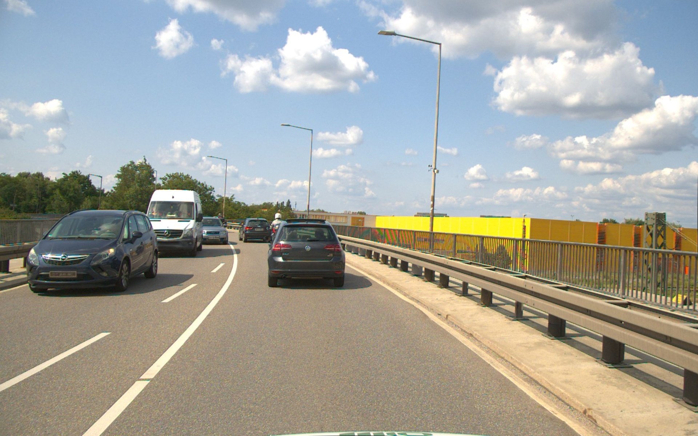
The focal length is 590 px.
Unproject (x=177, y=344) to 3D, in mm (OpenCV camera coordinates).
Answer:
(-2125, 1487, 7041)

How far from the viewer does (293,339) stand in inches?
291

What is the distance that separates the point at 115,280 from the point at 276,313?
172 inches

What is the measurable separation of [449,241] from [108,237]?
12.5 m

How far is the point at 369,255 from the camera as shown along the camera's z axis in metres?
21.6

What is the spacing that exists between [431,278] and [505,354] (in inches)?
279

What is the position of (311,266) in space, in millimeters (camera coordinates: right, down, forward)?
(-898, 1019, 12165)

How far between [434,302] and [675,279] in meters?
3.83

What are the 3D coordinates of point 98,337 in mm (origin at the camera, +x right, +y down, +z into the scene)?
(-3246, 1487, 7431)

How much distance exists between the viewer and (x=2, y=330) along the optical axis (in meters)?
7.86

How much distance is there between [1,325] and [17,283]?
5.39 m

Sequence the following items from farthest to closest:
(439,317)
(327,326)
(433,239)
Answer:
1. (433,239)
2. (439,317)
3. (327,326)

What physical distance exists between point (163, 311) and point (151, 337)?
2314 mm

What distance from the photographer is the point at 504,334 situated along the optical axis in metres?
7.34

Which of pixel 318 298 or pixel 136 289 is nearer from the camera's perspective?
pixel 318 298

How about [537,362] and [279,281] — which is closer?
[537,362]

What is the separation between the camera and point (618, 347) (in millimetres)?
5782

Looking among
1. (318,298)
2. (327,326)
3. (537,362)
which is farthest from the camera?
(318,298)

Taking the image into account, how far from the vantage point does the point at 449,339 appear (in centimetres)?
745

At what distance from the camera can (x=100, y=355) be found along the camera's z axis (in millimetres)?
6598

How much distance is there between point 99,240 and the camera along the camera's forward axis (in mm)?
12089

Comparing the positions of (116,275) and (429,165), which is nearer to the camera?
(116,275)

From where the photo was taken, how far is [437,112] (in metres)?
24.1
